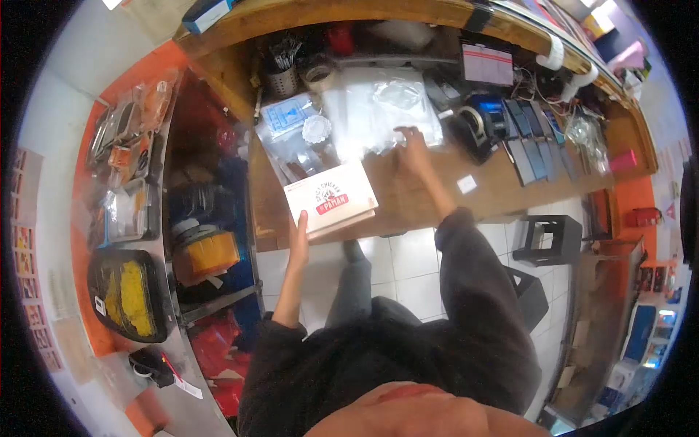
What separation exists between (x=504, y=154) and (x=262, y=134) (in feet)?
2.54

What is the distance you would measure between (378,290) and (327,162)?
100.6 centimetres

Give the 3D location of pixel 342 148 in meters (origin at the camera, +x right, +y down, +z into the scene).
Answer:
(-0.036, -0.172, 0.585)

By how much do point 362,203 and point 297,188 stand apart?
0.448ft

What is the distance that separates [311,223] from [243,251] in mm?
1022

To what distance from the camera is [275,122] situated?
1.885 feet

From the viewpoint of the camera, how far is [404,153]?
510 millimetres

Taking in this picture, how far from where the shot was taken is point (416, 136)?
504mm

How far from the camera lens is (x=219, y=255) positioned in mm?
1123

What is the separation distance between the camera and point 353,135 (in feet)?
1.91

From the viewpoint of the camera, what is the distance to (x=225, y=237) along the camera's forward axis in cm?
115.1

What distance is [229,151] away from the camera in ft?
4.05

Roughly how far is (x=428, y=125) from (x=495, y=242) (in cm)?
131.4

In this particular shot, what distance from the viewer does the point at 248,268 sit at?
1.26 m

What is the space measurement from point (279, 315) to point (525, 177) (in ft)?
2.75

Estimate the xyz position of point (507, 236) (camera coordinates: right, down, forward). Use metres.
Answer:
(1.159, 0.179, 1.422)

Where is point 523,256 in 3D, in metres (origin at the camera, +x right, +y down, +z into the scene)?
(1.270, 0.329, 1.327)

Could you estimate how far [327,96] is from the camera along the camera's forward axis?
604mm
